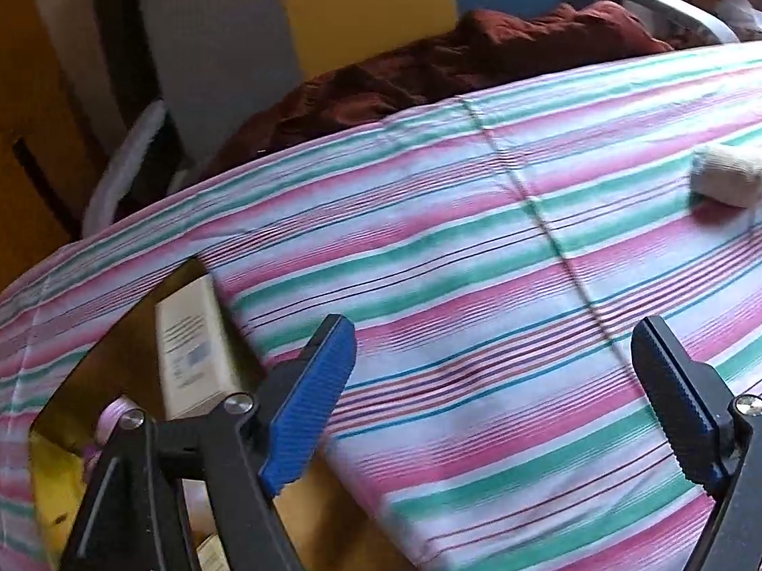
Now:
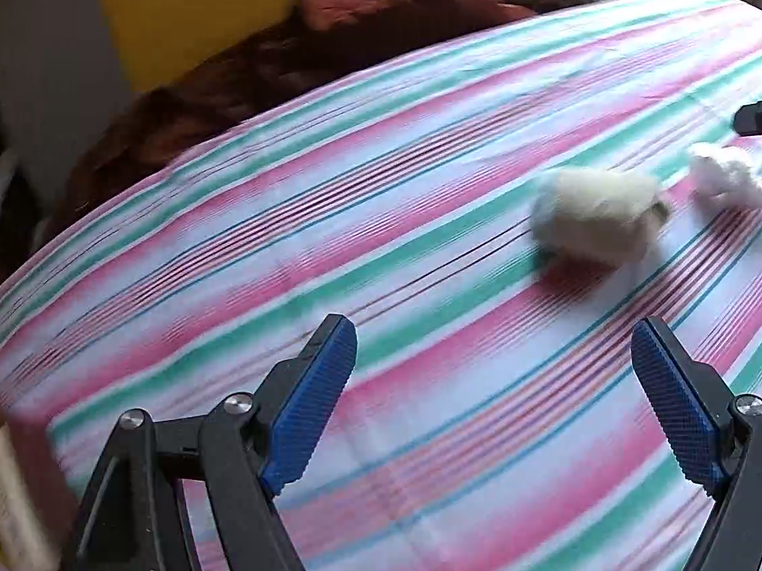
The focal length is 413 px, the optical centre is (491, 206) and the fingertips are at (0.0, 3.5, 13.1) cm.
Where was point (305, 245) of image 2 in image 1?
[535, 175]
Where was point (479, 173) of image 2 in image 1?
[649, 148]
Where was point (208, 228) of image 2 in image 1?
[442, 159]
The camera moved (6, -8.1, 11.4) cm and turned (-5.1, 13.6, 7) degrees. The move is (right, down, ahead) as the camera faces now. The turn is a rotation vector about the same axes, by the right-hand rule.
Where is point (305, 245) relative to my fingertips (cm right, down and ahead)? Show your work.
Same point in image 1: (535, 175)
Lens distortion: too large to triangulate
Depth by eye ≈ 23.9 cm
Right of the camera ≈ -11.6 cm
Down from the camera ≈ 2.4 cm
Offset = (right, down, depth) - fingertips = (-11.6, 2.4, 23.9) - (0.0, 3.5, 13.1) = (-11.6, -1.1, 10.8) cm
Between the fingers? no
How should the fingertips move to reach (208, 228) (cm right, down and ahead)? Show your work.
Same point in image 1: (442, 159)
Lens distortion: too large to triangulate
Depth by eye ≈ 24.5 cm
Right of the camera ≈ -20.3 cm
Down from the camera ≈ 1.5 cm
Offset = (right, down, depth) - fingertips = (-20.3, 1.5, 24.5) - (0.0, 3.5, 13.1) = (-20.3, -2.0, 11.4) cm
Between the fingers? no
